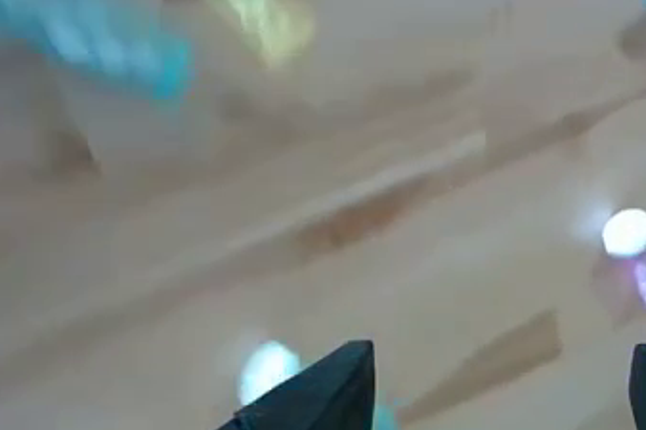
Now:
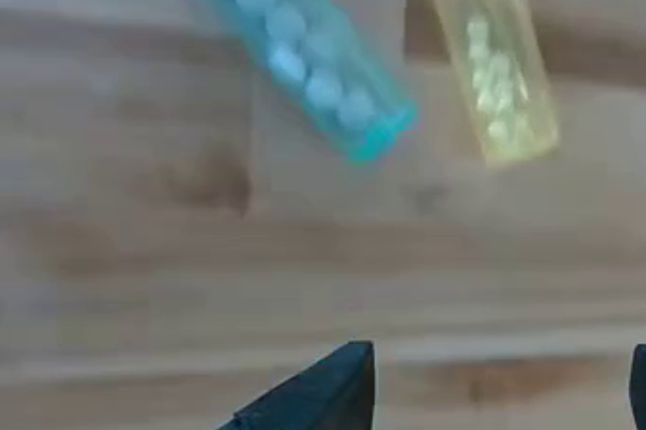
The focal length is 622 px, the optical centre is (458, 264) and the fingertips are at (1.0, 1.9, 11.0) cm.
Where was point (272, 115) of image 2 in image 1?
[81, 88]
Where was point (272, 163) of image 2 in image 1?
[99, 125]
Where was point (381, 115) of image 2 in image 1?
[167, 57]
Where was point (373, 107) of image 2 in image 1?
[158, 53]
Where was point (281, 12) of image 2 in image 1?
[48, 5]
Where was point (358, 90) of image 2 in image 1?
[142, 46]
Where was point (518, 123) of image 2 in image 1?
[280, 24]
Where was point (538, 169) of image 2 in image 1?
[311, 54]
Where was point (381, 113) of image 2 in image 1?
[167, 55]
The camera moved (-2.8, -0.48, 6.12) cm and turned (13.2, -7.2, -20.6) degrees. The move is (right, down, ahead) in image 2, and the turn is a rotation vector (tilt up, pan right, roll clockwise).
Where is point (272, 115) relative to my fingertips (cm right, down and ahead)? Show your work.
Match in image 1: (81, 88)
Lens distortion: small, but the parallax is too slight for a reliable depth
Estimated depth ≈ 16.0 cm
Right of the camera = (x − centre x) × depth / focal length = (272 − 458) × 16.0 / 622 = -4.8 cm
Down from the camera = (y − centre y) × depth / focal length = (115 − 264) × 16.0 / 622 = -3.8 cm
Offset = (right, down, depth) − fingertips = (-4.8, -3.8, 16.0) − (1.0, 1.9, 11.0) = (-5.8, -5.7, 5.0) cm
If I closed now, would that point be between the fingertips? no
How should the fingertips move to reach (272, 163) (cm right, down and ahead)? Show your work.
Match in image 1: (99, 125)
Lens distortion: small, but the parallax is too slight for a reliable depth
Estimated depth ≈ 16.2 cm
Right of the camera = (x − centre x) × depth / focal length = (272 − 458) × 16.2 / 622 = -4.8 cm
Down from the camera = (y − centre y) × depth / focal length = (163 − 264) × 16.2 / 622 = -2.6 cm
Offset = (right, down, depth) − fingertips = (-4.8, -2.6, 16.2) − (1.0, 1.9, 11.0) = (-5.8, -4.5, 5.2) cm
If I closed now, would that point be between the fingertips? no
